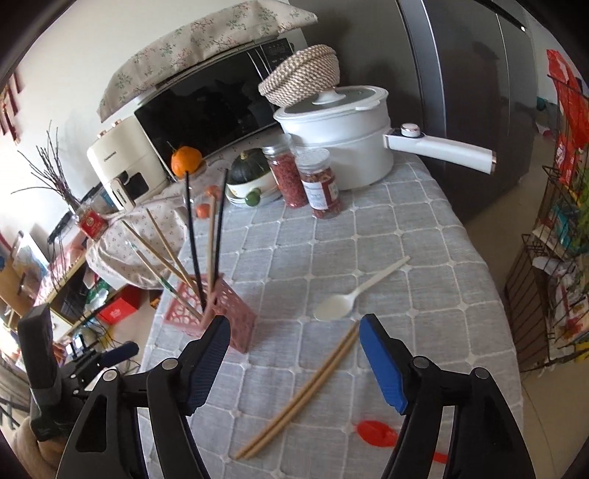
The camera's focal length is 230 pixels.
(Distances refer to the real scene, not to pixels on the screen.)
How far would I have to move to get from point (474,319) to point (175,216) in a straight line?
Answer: roughly 0.743 metres
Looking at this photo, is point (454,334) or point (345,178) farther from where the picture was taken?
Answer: point (345,178)
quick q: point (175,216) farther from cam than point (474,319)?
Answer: yes
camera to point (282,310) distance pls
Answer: roughly 0.321 metres
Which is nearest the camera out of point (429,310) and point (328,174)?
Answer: point (429,310)
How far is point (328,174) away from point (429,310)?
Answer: roughly 0.255 metres
